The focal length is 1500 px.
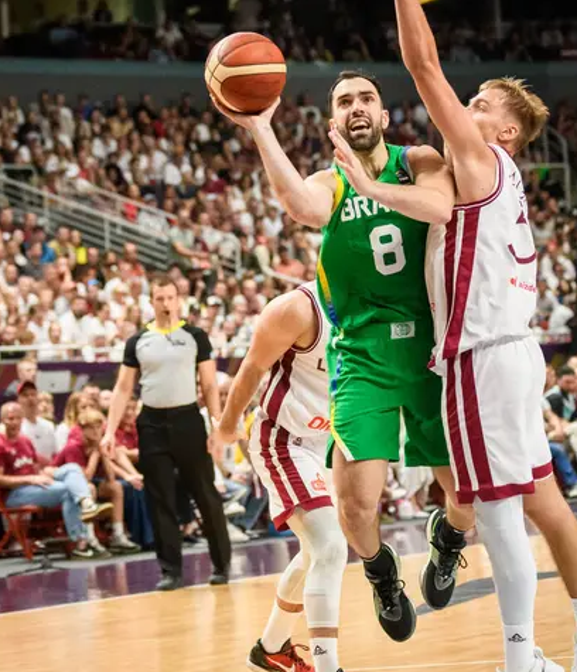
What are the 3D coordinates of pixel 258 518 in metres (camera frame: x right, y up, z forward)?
(-0.27, -1.63, 13.47)

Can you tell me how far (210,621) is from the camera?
8504 millimetres

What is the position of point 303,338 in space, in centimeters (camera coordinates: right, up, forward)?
(6, -1, 650)

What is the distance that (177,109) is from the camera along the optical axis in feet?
77.3

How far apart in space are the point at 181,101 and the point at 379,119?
1863 centimetres

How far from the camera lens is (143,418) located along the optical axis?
10453 millimetres

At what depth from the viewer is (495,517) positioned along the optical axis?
5019 millimetres

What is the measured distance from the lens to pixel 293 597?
6.59 metres

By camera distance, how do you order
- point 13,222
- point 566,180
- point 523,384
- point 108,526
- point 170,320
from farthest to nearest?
point 566,180 → point 13,222 → point 108,526 → point 170,320 → point 523,384

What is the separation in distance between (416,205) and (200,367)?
17.7 feet

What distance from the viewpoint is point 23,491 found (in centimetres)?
1181

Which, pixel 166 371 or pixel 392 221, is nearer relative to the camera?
pixel 392 221

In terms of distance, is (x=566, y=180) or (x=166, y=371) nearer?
(x=166, y=371)

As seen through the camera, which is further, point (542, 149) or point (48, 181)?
point (542, 149)

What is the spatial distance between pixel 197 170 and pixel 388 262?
1622 centimetres

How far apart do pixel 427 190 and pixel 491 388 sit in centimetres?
71

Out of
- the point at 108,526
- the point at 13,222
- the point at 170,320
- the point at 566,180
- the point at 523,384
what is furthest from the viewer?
the point at 566,180

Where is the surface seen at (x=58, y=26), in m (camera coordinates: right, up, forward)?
(-3.88, 5.23, 25.32)

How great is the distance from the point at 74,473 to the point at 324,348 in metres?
5.86

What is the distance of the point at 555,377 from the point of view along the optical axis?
1668 centimetres

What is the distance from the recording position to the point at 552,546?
523cm

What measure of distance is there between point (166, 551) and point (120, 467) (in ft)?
7.46

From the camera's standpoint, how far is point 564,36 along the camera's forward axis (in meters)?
30.7
